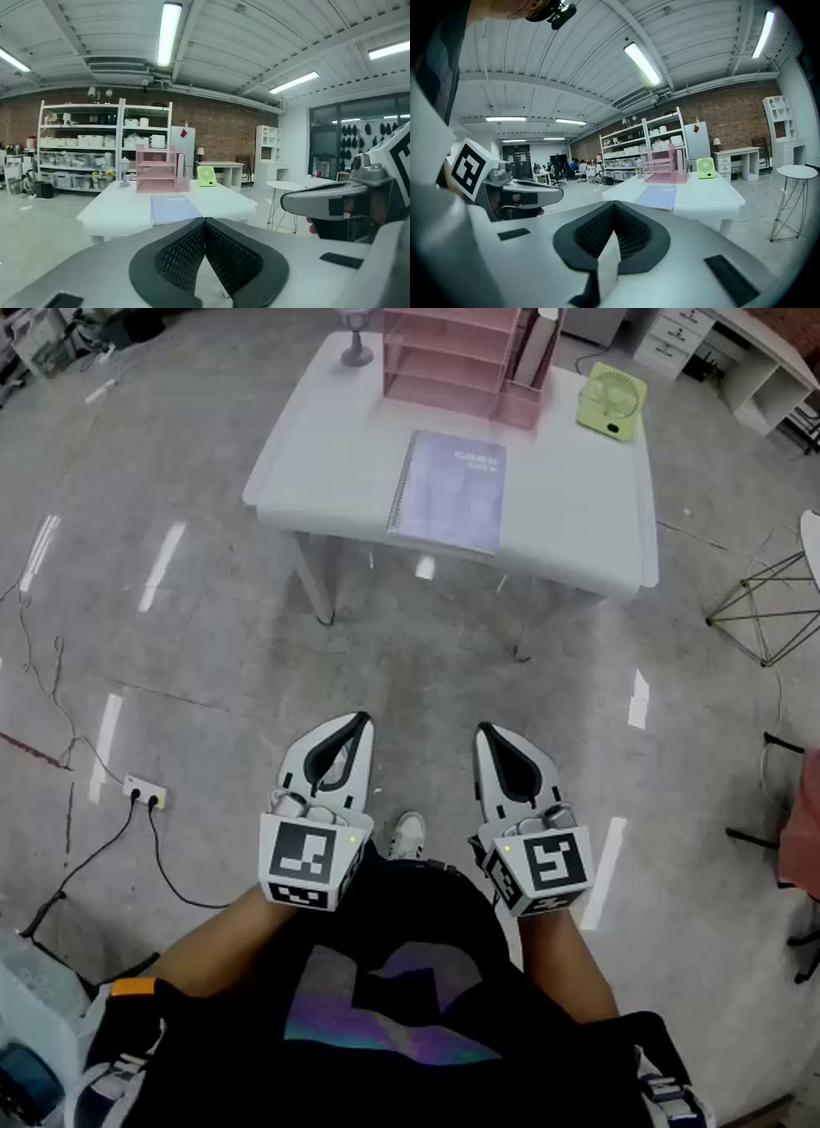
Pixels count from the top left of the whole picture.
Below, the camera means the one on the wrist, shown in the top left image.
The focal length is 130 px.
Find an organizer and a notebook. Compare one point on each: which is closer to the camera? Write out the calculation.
Organizer: at (155, 171), depth ≈ 75.9 cm
Notebook: at (174, 207), depth ≈ 52.7 cm
Compare the depths: 52.7 < 75.9
Closer to the camera: notebook
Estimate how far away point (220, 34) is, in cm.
164.9
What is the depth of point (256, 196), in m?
2.961
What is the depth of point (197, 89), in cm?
299.1
